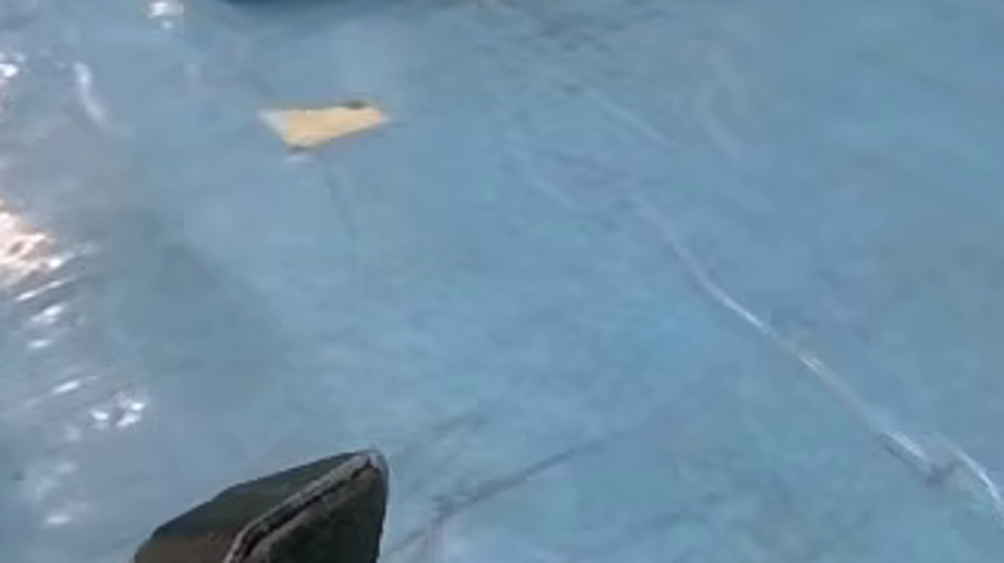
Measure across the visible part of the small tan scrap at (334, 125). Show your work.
True span ≈ 2.8 cm
Edges: (272, 131), (387, 120)
Apparent span = √((387 − 272)² + (131 − 120)²) = 116 px
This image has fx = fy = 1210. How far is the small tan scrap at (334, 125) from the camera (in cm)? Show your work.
Depth = focal length × true span ÷ apparent span = 1210 × 2.8 ÷ 116 = 29.2 cm
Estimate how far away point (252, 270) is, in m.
0.238
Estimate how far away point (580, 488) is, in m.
0.184
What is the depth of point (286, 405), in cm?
20.5
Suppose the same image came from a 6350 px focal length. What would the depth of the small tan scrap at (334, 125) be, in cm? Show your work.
Depth = focal length × true span ÷ apparent span = 6350 × 2.8 ÷ 116 = 153.3 cm
